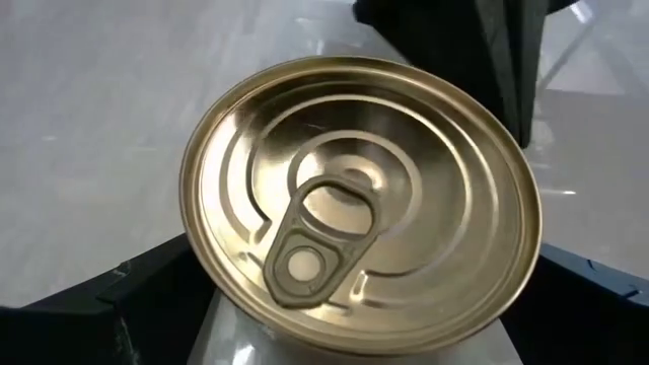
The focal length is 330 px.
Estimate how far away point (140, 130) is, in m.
0.134
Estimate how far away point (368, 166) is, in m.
0.089
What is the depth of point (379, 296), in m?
0.070
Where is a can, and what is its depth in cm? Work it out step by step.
Location: (361, 204)
Opposite edges: (180, 198), (540, 213)
Apparent span = sqrt((540 - 180)^2 + (213 - 198)^2) = 360 px
Actual span ≈ 8.2 cm
Depth = focal length * actual span / apparent span = 330 * 8.2 / 360 = 7.5 cm
